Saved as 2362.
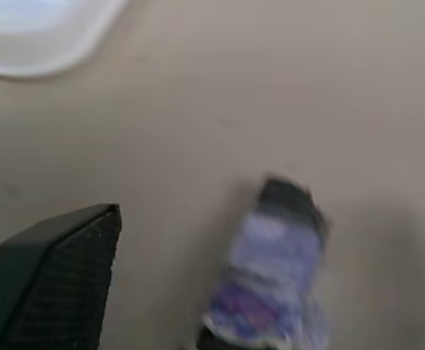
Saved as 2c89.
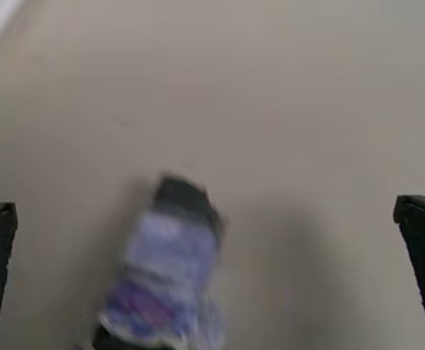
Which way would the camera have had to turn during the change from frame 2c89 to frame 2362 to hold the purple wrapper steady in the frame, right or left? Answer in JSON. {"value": "right"}
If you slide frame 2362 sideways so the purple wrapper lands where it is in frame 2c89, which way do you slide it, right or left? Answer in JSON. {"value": "left"}
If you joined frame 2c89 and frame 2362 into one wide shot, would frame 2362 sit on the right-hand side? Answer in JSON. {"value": "no"}
